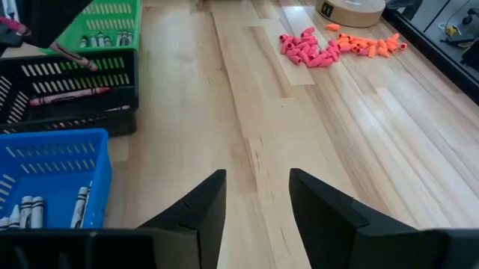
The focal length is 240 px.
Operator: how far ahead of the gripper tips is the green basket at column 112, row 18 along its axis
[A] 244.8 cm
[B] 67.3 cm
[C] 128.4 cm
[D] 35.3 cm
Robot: [D]
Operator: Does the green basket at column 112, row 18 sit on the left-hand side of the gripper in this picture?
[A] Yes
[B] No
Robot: [A]
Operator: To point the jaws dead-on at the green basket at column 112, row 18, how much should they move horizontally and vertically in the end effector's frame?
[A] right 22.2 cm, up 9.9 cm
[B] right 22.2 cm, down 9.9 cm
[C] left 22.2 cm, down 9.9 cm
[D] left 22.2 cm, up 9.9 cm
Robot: [D]
